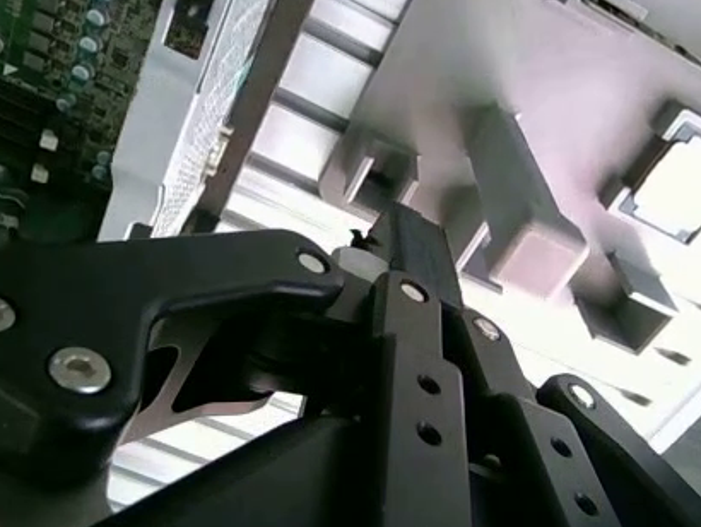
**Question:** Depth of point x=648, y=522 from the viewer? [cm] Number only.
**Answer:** 9.7

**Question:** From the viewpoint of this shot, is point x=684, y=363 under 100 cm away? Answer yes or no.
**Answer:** Yes.

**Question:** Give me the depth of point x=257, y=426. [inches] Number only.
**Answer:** 18.9

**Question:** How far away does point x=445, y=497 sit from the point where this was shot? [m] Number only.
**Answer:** 0.073

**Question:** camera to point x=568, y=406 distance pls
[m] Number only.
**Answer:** 0.112

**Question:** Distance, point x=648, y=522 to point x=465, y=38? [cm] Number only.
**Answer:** 28.6

